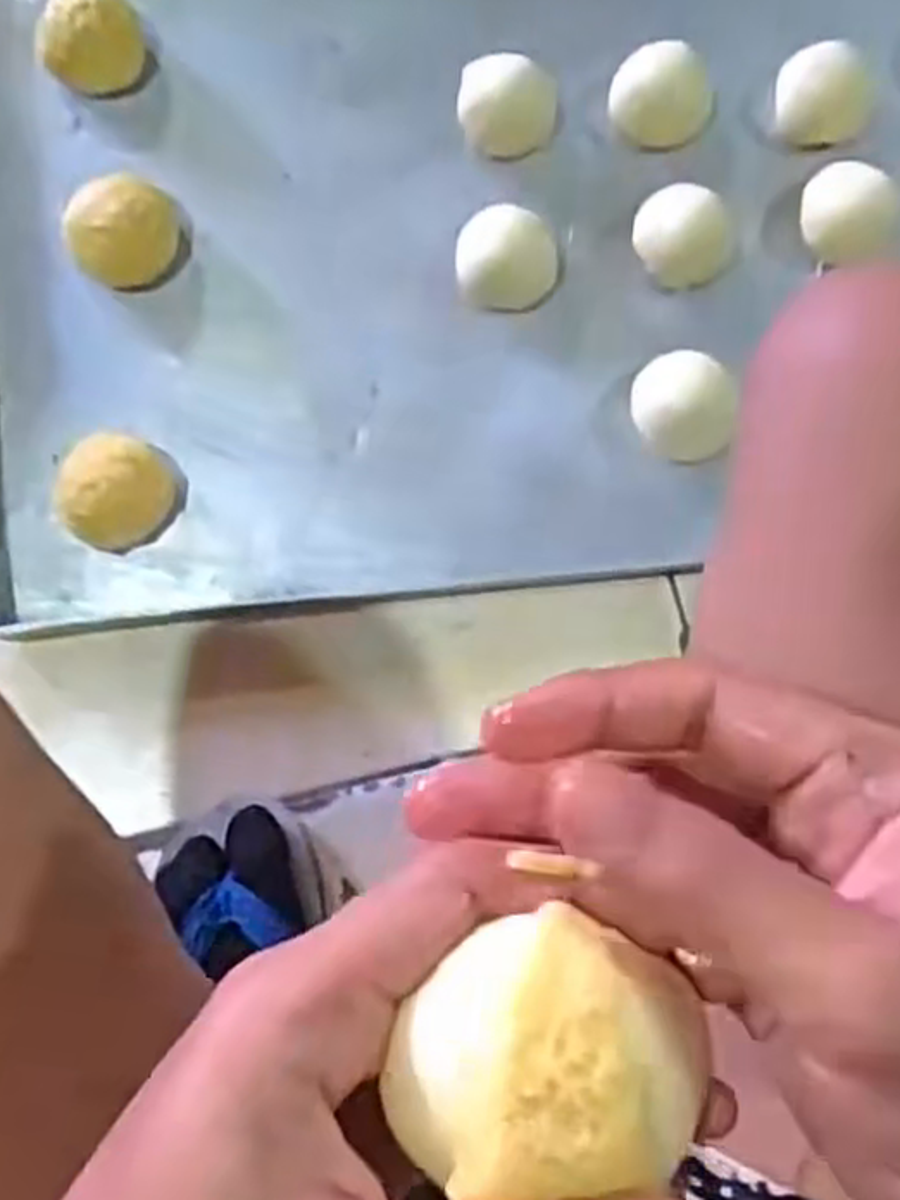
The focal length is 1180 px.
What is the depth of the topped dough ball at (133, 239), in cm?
69.5
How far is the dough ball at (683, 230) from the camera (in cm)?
69.8
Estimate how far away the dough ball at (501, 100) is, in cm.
71.1
